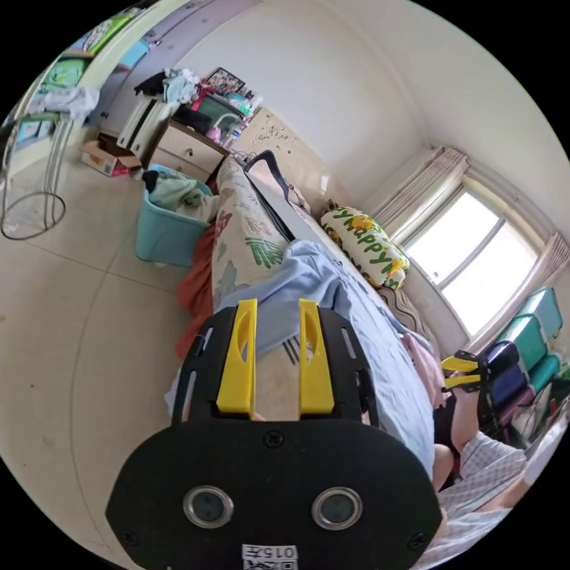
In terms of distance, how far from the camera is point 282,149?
1865 millimetres

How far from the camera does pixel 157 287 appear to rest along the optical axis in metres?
0.694

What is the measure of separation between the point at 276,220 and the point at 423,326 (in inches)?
74.35

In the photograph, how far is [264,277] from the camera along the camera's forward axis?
0.346m

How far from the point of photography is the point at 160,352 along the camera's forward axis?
53.2 cm

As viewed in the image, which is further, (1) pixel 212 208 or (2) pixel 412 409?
(1) pixel 212 208

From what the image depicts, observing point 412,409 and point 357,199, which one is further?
point 357,199

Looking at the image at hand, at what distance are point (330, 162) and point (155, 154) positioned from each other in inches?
84.05

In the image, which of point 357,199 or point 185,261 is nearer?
point 185,261

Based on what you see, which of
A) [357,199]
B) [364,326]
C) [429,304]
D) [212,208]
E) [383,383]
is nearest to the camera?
[383,383]

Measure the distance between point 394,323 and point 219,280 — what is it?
0.911m

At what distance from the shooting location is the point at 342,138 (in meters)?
1.978

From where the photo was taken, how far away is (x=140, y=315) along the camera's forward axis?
56.3 cm

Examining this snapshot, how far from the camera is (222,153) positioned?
4.295ft

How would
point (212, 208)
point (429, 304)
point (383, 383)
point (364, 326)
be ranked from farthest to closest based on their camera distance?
point (429, 304)
point (212, 208)
point (364, 326)
point (383, 383)

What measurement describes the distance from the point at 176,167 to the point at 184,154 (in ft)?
0.430

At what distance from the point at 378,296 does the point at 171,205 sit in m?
1.773

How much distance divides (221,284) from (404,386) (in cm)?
54.1

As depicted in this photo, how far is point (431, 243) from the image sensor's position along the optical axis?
2153 mm

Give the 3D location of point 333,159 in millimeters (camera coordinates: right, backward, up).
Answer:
(692, -2165, 1763)

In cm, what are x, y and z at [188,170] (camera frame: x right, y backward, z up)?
(-82.6, -127.2, 101.3)

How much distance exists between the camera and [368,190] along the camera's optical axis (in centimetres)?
268.3

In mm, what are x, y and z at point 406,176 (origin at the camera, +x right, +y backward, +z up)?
(2016, -2335, 1818)
